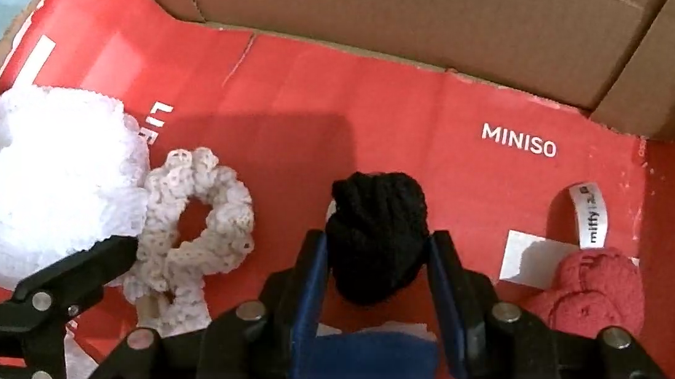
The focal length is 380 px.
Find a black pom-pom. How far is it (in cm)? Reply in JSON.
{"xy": [377, 231], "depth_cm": 11.0}
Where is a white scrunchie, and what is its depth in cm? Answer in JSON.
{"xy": [165, 270], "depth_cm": 11.1}
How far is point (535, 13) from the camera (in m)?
0.123
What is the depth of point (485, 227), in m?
0.141
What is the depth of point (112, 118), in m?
0.119
